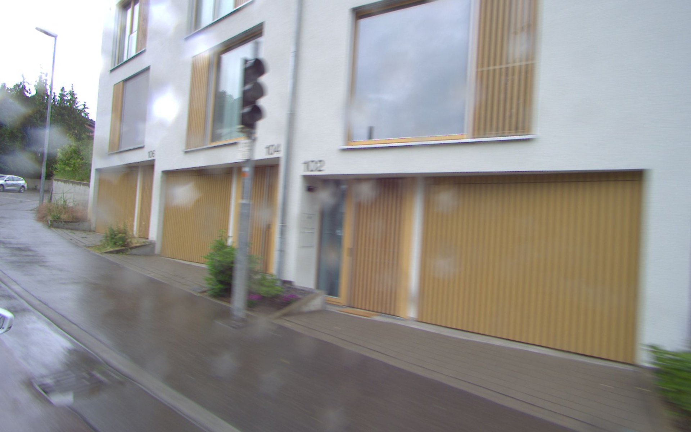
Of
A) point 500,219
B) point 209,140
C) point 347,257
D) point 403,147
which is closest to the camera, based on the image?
point 500,219

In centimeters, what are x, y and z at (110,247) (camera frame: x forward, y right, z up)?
(892, -593, -51)

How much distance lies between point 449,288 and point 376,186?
2050mm

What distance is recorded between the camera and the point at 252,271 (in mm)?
5441

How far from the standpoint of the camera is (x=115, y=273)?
6851 mm

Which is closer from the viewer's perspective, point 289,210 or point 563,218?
point 563,218

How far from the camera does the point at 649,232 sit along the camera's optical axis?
425cm

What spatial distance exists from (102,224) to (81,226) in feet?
2.03

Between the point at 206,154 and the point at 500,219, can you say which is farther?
the point at 206,154

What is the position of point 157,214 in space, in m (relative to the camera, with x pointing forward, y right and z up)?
(10.91, -5.84, 0.32)

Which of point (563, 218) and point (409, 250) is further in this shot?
point (409, 250)

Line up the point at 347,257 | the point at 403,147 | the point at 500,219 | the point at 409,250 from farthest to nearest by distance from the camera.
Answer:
the point at 347,257, the point at 409,250, the point at 403,147, the point at 500,219

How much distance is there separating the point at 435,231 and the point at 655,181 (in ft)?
9.01

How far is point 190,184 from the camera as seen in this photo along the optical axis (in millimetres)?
9223

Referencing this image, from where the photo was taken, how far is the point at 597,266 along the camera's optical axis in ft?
14.8

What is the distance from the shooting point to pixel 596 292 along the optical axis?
4.48 meters

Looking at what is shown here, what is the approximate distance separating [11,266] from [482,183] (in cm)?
835

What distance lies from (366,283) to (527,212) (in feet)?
8.85

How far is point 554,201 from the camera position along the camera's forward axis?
4783 mm

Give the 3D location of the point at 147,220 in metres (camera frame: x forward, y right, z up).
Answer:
(11.13, -6.26, 0.15)

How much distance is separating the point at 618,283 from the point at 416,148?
3.09 m

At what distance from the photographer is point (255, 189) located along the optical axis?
7889mm

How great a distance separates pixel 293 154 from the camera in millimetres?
6534
